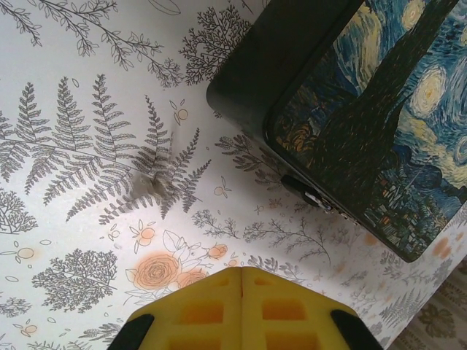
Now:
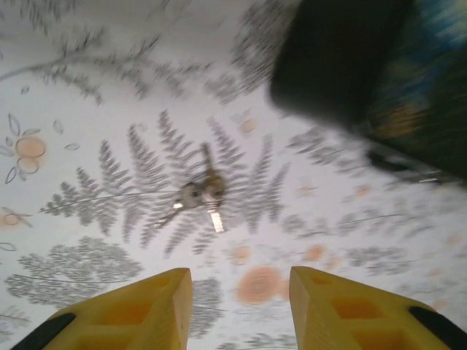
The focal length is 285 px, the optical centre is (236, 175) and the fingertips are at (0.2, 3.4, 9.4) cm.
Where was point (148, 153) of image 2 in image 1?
[74, 110]
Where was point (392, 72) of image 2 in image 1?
[303, 95]
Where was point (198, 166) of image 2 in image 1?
[123, 138]
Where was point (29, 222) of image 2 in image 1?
out of view
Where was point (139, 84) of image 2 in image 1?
[83, 39]
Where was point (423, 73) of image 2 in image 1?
[324, 105]
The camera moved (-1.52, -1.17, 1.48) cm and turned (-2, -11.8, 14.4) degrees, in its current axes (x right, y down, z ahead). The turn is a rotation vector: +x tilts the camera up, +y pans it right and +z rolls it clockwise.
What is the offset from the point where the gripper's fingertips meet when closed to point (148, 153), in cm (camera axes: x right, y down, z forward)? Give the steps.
In image 1: (74, 110)
Lens distortion: small, but there's too little parallax to triangulate reliably
Estimated depth ≈ 17.3 cm
Right of the camera = (x − centre x) × depth ÷ focal length = (148 − 236) × 17.3 ÷ 285 = -5.3 cm
Down from the camera = (y − centre y) × depth ÷ focal length = (153 − 175) × 17.3 ÷ 285 = -1.3 cm
Offset = (right, down, depth) − fingertips = (-5.3, -1.3, 17.3) − (0.2, 3.4, 9.4) = (-5.5, -4.7, 7.9) cm
Is that point where the fingertips would close? no
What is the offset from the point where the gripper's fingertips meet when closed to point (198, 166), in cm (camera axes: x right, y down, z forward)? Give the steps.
In image 1: (123, 138)
Lens distortion: small
With the camera's turn undone = (123, 138) rotated by (2, 11.8, -14.4) degrees = (179, 151)
Parallax in x = 179 − 198 = -19 px
Pixels from centre = 179 − 236 = -57 px
Depth = (focal length × move right − pixels from centre × move ahead) ÷ parallax = (285 × (-1.52) − (-57) × 1.48) ÷ (-19) = (-433.2 − (-84.36)) ÷ (-19) = -348.84 ÷ (-19) = 18.4 cm
Right of the camera = (x − centre x) × depth ÷ focal length = (198 − 236) × 18.4 ÷ 285 = -2.5 cm
Down from the camera = (y − centre y) × depth ÷ focal length = (166 − 175) × 18.4 ÷ 285 = -0.6 cm
Offset = (right, down, depth) − fingertips = (-2.5, -0.6, 18.4) − (0.2, 3.4, 9.4) = (-2.7, -4.0, 9.0) cm
Is that point where the fingertips would close? no
